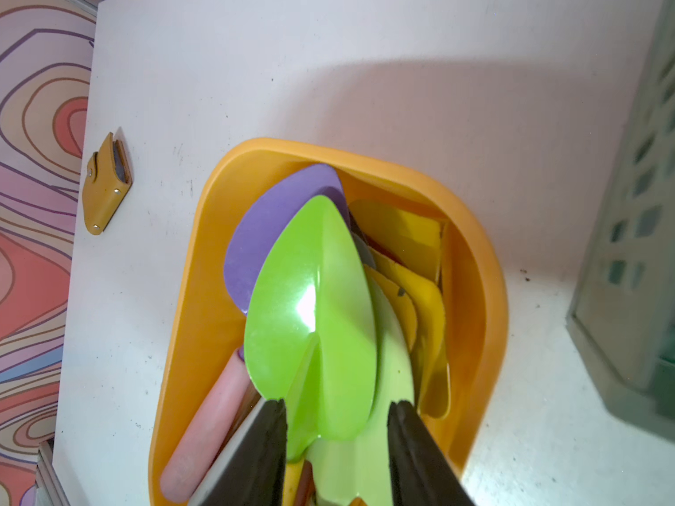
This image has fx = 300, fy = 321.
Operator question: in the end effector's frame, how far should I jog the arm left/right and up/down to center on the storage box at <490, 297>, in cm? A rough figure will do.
Right: 5 cm, up: 3 cm
